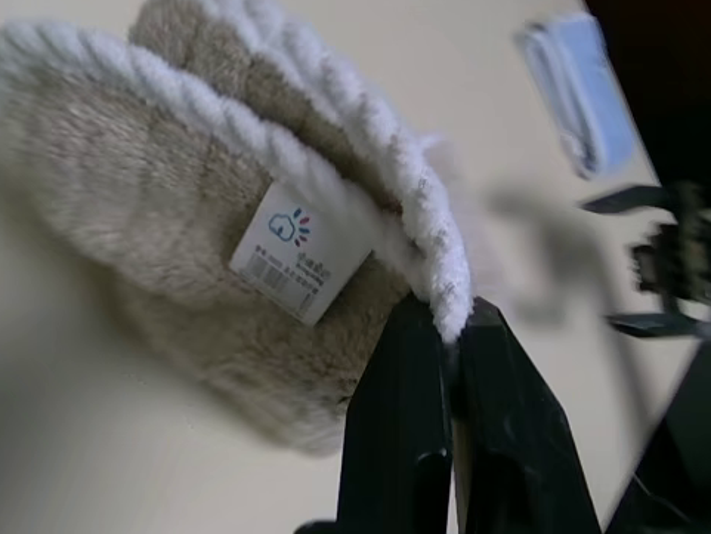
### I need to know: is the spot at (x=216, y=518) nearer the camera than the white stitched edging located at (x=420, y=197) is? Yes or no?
No

